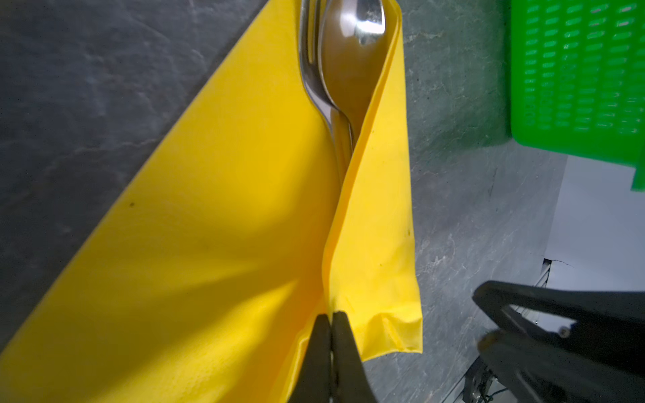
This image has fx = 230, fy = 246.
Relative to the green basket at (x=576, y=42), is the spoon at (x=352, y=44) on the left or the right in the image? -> left
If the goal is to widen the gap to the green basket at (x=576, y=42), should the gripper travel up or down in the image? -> down
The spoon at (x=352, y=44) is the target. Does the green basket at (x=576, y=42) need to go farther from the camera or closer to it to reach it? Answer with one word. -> closer
